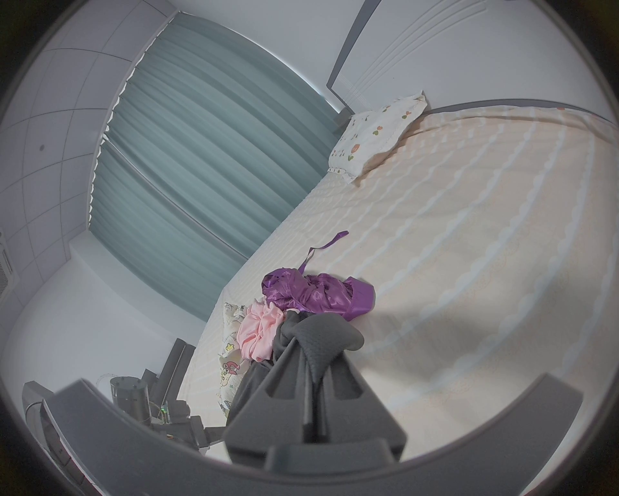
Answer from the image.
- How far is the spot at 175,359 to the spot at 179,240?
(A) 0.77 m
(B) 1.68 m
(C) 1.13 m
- B
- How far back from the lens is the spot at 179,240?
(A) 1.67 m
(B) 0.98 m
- A
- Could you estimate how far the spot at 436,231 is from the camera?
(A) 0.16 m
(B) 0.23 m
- B
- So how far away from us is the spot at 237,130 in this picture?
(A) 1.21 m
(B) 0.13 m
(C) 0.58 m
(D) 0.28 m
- A
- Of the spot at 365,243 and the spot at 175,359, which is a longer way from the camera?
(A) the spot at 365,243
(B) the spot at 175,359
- B
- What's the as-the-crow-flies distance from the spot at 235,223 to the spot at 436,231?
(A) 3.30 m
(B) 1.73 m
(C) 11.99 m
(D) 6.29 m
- B
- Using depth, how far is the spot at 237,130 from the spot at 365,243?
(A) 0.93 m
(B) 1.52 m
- B
